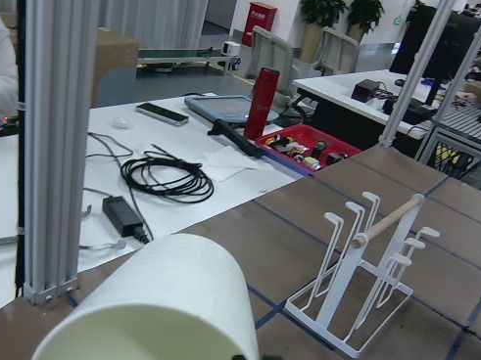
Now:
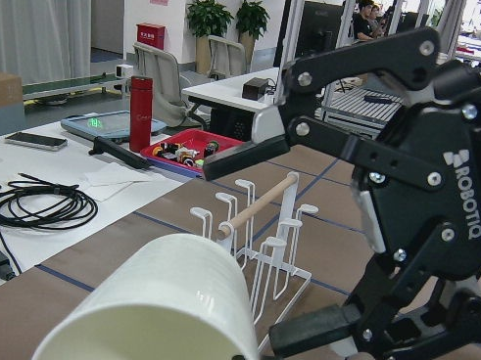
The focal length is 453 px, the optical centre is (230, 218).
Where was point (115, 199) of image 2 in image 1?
[229, 182]
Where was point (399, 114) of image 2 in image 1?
moved
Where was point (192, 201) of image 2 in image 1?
[306, 199]
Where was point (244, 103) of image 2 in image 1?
[353, 104]
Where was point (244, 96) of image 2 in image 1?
[353, 96]
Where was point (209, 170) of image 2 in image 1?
moved
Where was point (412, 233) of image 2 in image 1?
moved
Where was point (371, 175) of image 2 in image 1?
moved
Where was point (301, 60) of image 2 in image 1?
moved
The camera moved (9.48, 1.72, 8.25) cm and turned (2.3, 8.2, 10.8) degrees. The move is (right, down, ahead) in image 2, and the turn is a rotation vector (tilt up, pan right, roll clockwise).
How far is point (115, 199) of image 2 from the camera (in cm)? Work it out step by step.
Match in image 1: (229, 182)
Lens distortion: small
Without the rotation = (229, 182) rotated by (-2.3, -8.2, -10.8) degrees = (159, 207)
Disparity in x = 159 - 115 = 44 px
Pixels from centre = 159 - 230 = -71 px
Depth = (focal length * move right - pixels from centre * move ahead) / disparity = (453 * 9.48 - (-71) * 8.25) / 44 = (4294.44 - (-585.75)) / 44 = 4880.19 / 44 = 110.9 cm
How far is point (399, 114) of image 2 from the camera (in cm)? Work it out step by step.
Match in image 1: it moved, so can't triangulate
Depth: about 19.1 cm
